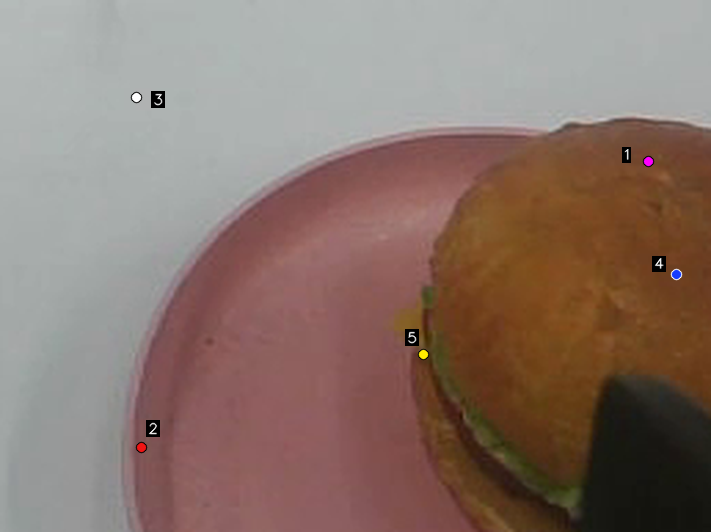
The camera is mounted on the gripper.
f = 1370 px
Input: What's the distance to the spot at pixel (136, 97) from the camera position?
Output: 480 mm
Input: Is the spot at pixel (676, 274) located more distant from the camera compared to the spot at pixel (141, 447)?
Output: no
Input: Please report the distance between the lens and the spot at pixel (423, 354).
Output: 381 mm
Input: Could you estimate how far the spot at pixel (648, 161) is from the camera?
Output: 336 mm
